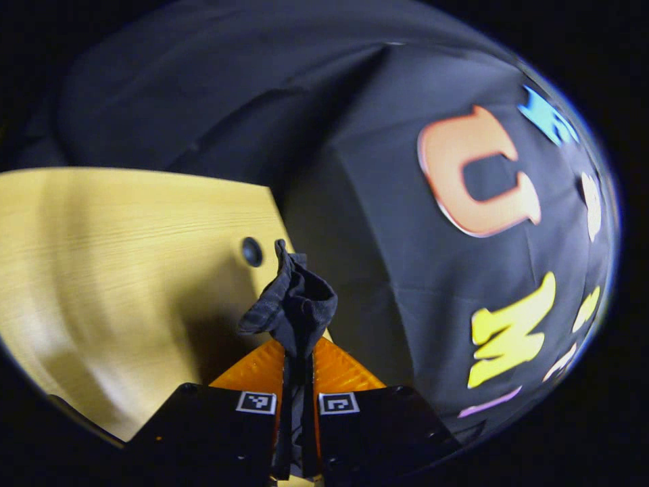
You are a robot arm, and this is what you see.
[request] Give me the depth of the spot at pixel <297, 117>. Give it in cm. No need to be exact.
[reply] 42 cm.
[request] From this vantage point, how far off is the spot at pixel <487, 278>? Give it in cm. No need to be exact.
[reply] 35 cm.
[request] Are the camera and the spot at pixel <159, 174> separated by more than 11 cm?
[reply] Yes.
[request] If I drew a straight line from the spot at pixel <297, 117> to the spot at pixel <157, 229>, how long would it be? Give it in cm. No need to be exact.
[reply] 42 cm.
